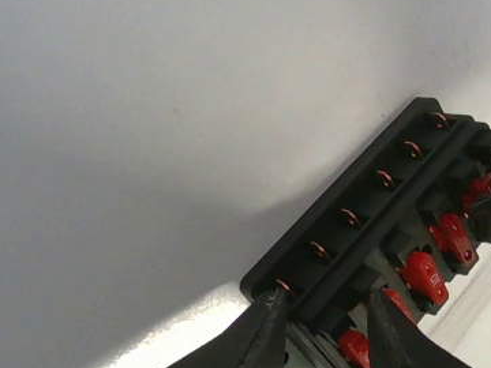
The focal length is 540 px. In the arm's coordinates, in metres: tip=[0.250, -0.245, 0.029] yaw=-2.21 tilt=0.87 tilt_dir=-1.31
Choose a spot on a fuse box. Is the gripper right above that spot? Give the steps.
Fuse box: at (367, 224)
Spot straight below the gripper: (303, 296)
Offset right in the picture ≈ 0.021 m
Offset up in the picture ≈ 0.018 m
Picture right, in the arm's axes = (cos(yaw), sin(yaw)) = (cos(-2.21), sin(-2.21)) = (-0.597, -0.803)
Picture up, in the arm's axes = (-sin(yaw), cos(yaw)) = (0.803, -0.597)
Move = offset right * picture right + offset up * picture up = 0.021 * (-0.597, -0.803) + 0.018 * (0.803, -0.597) = (0.002, -0.028) m
Target = tip + move = (0.250, -0.245) + (0.002, -0.028) = (0.252, -0.273) m
Length of the move = sqrt(0.002^2 + (-0.028)^2) = 0.028 m
Lined up (within 0.02 m)? 0.028 >= 0.02, so no
